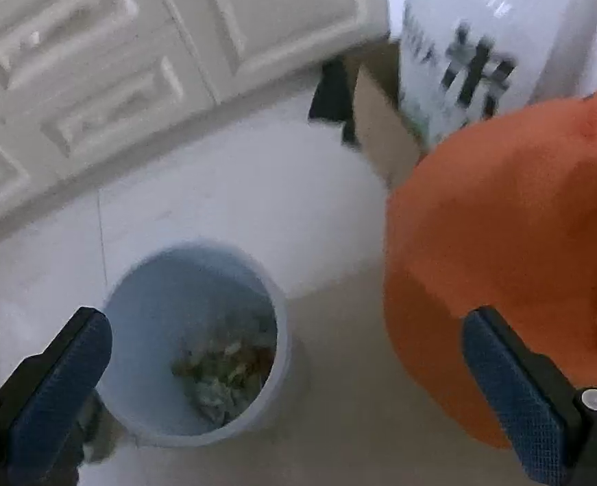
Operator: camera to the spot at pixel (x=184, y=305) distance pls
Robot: 58.7 centimetres
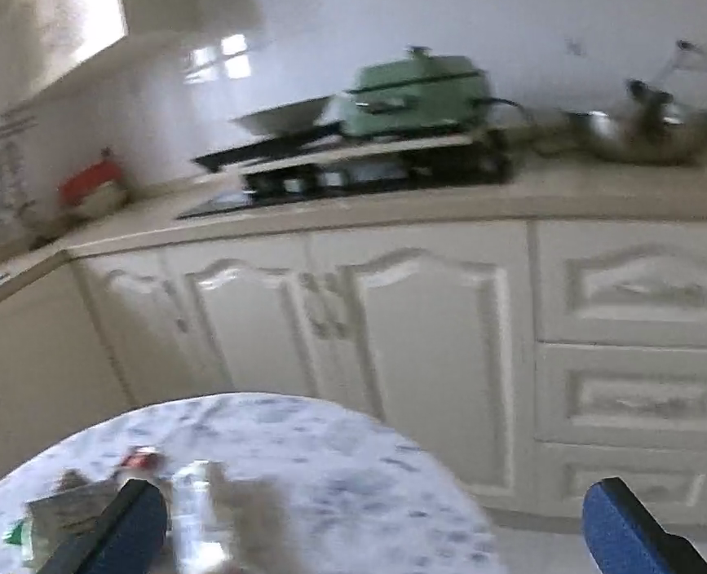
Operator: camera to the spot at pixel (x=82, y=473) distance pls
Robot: 42.6 centimetres
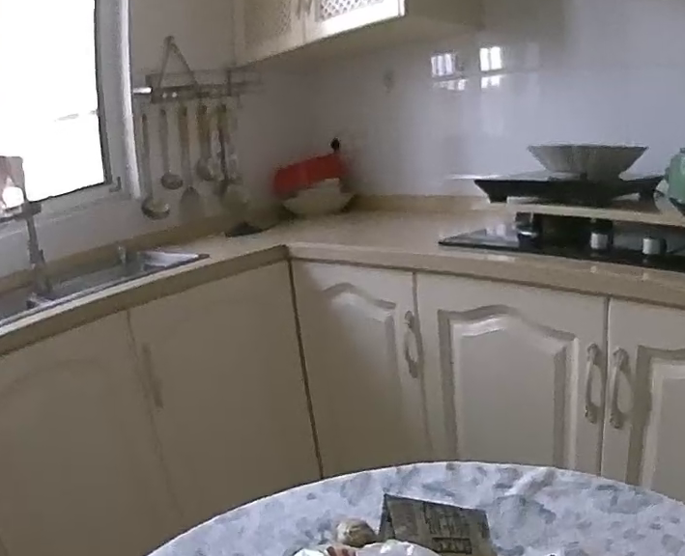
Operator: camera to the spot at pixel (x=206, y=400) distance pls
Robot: 125.6 centimetres
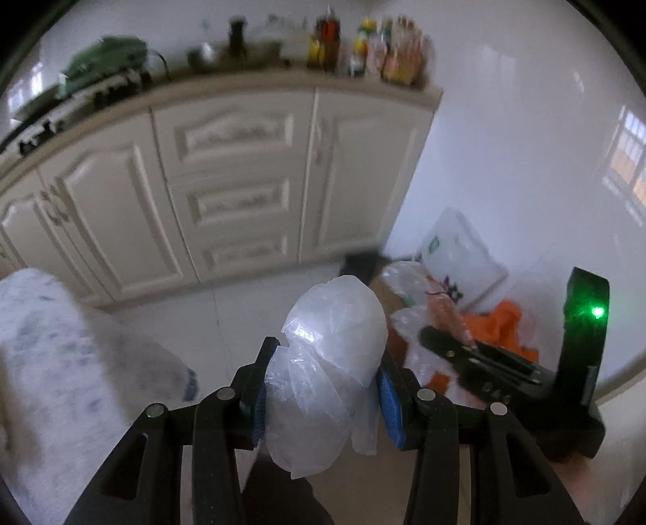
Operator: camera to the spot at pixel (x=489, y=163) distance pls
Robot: 54.5 centimetres
